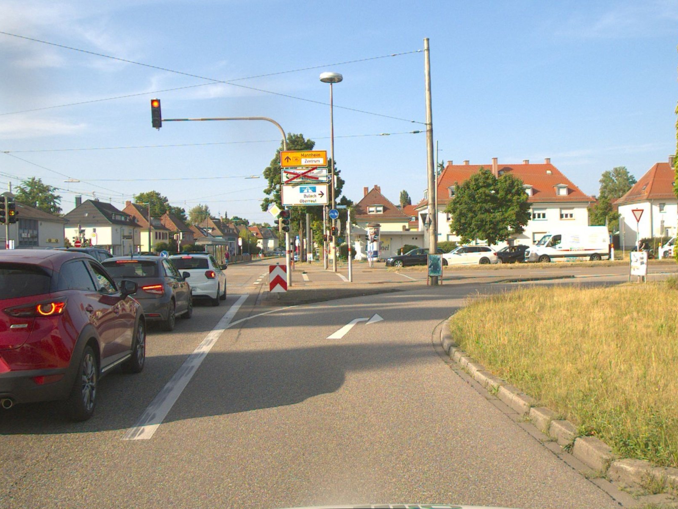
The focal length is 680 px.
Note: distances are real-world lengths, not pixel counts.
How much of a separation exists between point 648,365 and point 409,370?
2889mm

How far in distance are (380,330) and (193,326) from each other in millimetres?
4077

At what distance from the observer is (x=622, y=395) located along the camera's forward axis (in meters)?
5.96

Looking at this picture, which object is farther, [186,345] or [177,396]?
[186,345]

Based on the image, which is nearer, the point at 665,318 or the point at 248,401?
the point at 248,401

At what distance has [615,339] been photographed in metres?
10.1

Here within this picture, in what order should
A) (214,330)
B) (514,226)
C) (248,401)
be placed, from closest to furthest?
(248,401), (214,330), (514,226)

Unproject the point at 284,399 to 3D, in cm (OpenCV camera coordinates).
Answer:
(-57, 146, 726)

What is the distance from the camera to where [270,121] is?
1148 inches

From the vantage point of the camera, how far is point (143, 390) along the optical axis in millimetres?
7918

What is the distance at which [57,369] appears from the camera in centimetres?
592

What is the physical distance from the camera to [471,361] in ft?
29.4

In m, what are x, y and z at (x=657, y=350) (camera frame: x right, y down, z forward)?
(3.86, 1.11, 8.13)

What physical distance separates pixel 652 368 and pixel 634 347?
1.34 metres

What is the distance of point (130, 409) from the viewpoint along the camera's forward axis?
22.7 feet

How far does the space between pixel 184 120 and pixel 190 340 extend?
18.9 meters

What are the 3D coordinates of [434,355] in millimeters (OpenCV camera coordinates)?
(1425, 1425, 10126)

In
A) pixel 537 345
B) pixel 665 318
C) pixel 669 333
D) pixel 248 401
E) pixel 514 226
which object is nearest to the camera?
pixel 248 401

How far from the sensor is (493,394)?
738 centimetres

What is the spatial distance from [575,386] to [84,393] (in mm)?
4565

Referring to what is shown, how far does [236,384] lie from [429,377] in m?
2.31

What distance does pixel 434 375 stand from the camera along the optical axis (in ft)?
27.5
